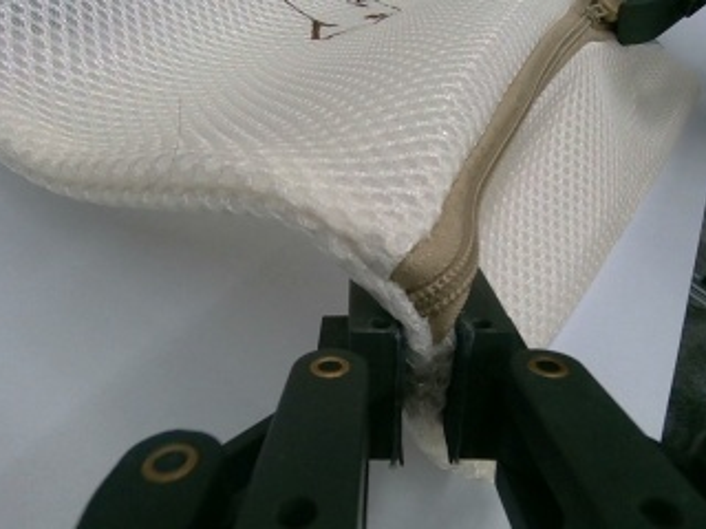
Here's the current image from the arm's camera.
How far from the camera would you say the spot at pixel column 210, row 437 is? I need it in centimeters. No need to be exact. Around 6cm.
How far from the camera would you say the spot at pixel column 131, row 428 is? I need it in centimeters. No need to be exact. It's 14cm away.
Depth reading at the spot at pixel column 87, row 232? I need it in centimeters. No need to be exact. 19cm or so.
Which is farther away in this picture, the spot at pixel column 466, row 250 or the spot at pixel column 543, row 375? The spot at pixel column 466, row 250 is the farther one.
